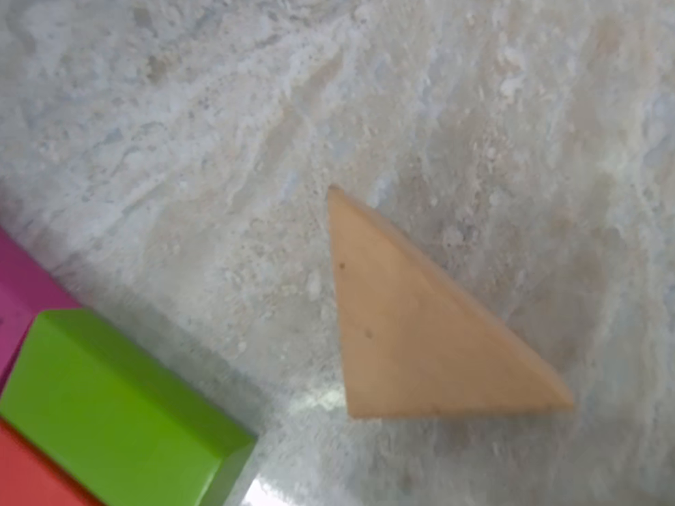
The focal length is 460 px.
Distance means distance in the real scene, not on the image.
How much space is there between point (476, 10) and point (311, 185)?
55 millimetres

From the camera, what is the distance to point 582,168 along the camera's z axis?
9.8 centimetres

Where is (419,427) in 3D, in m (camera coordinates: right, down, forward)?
(0.020, 0.040, 0.108)

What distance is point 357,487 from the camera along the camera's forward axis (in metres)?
0.113

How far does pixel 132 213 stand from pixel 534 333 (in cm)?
11.0

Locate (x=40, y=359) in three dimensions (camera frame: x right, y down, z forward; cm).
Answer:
(-7.1, 2.6, 12.9)

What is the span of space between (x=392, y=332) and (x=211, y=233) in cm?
6.6

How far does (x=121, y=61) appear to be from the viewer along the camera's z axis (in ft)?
0.469

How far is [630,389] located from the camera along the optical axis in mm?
90

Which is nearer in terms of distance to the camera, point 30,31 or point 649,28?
point 649,28

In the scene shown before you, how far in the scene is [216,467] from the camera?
0.110 metres

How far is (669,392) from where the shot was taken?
87 millimetres

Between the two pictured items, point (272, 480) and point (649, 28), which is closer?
point (649, 28)

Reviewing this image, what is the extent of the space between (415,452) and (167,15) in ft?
0.402

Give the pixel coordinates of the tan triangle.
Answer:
(420, 324)

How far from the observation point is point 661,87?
3.64 inches

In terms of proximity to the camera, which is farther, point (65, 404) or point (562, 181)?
point (65, 404)

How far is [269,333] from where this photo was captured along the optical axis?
12.4cm
